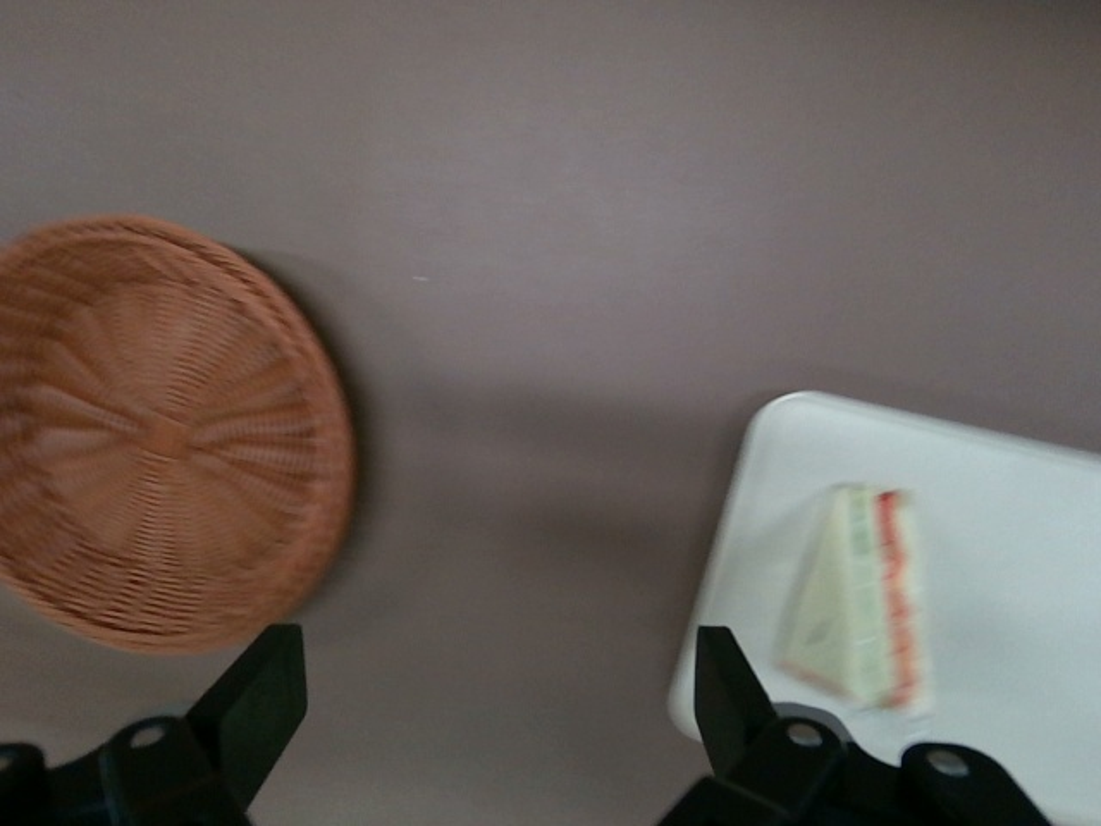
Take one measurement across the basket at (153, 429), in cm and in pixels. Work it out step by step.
True size ~ 28.6 cm
Edges: (178, 228), (178, 651)
Size in pixels = 651 - 228 = 423 px
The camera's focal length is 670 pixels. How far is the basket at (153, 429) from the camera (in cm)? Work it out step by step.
Depth = focal length * true size / size in pixels = 670 * 28.6 / 423 = 45.3 cm
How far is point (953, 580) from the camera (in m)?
0.456
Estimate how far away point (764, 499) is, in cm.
45.5
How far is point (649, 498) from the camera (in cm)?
46.5
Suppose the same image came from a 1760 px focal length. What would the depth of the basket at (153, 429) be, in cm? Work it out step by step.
Depth = focal length * true size / size in pixels = 1760 * 28.6 / 423 = 119.0 cm
